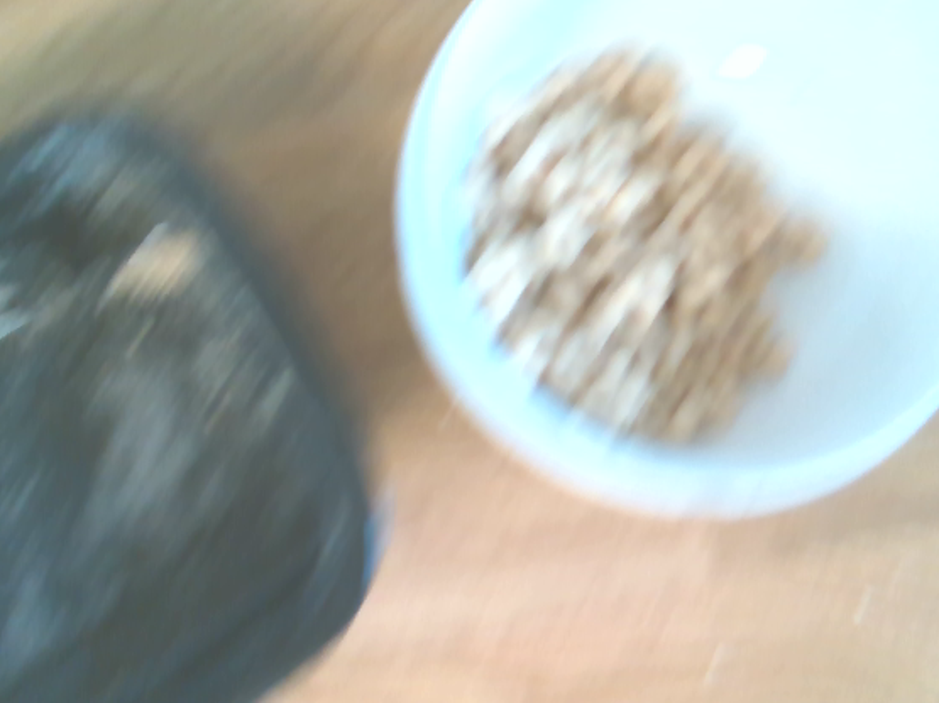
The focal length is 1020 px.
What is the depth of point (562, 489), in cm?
28.3
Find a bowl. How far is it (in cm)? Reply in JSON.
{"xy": [802, 56], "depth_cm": 29.5}
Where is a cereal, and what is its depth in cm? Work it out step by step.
Position in the image: (630, 242)
Edge pixels: (506, 117), (747, 385)
Span in pixels = √((747 − 506)² + (385 − 117)²) = 360 px
Actual span ≈ 10.0 cm
Distance = focal length × actual span / span in pixels = 1020 × 10.0 / 360 = 28.3 cm
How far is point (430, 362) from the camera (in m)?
0.29
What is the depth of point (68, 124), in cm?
26.2
